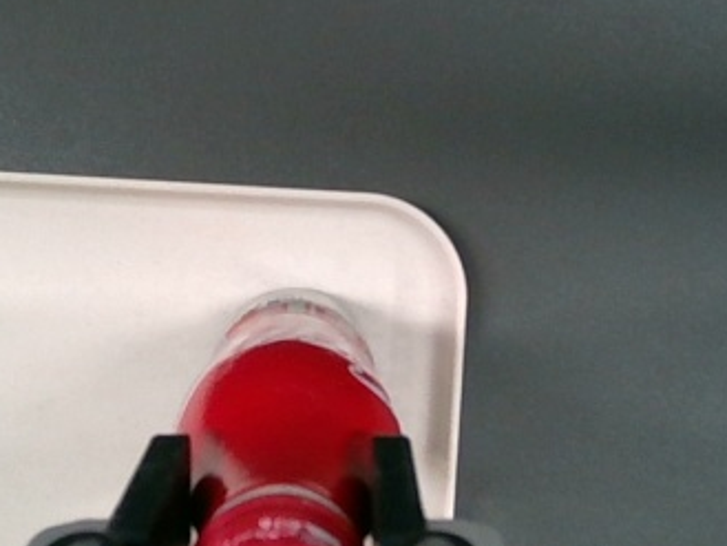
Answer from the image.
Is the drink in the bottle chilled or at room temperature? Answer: I can't tell the temperature of the drink from the photo.
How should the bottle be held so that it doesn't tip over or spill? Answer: Upright, with a gentle, steady grip
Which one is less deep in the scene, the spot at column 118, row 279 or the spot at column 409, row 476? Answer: the spot at column 409, row 476
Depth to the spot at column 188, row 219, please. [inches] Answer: 11.5 inches
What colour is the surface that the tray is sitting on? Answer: Dark grey
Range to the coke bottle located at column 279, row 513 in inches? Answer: 4.7 inches
